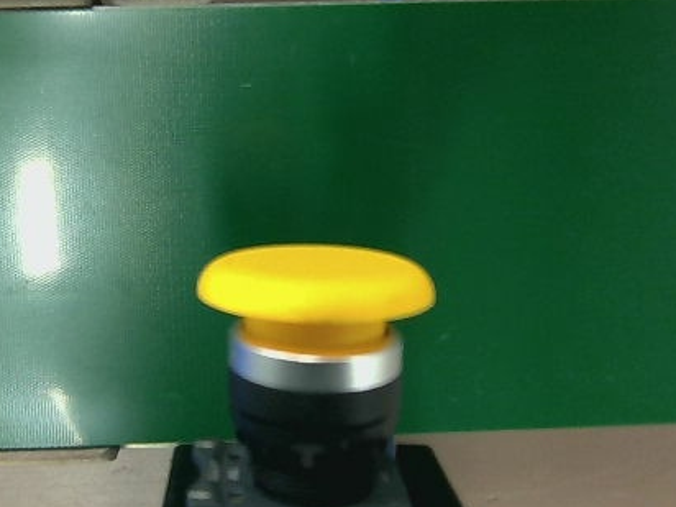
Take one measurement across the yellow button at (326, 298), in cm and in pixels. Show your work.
Physical size ~ 4.6 cm
Edges: (200, 298), (433, 298)
Size in pixels = 433 - 200 = 233 px
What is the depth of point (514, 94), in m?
0.257
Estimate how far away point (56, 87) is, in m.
0.252
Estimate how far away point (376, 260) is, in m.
0.158
